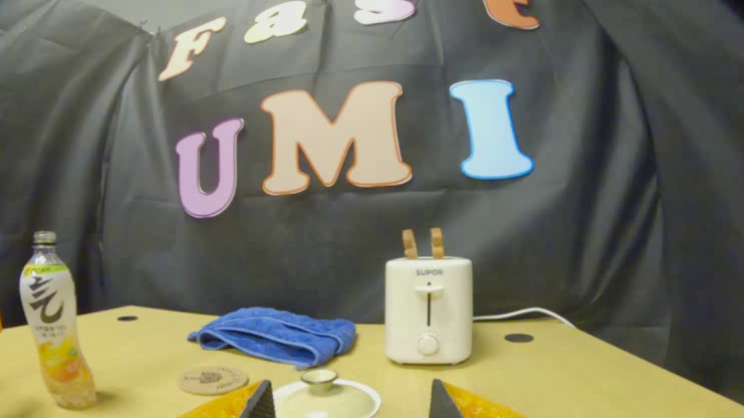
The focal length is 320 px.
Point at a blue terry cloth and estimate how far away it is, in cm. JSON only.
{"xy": [277, 336], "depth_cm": 47.8}
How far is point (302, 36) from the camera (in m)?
0.759
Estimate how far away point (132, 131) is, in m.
0.868
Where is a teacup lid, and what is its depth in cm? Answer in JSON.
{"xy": [331, 403], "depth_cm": 20.8}
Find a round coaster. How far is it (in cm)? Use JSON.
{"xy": [206, 381], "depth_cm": 34.8}
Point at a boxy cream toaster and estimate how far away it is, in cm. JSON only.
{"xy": [429, 280], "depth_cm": 42.9}
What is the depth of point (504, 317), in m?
0.660
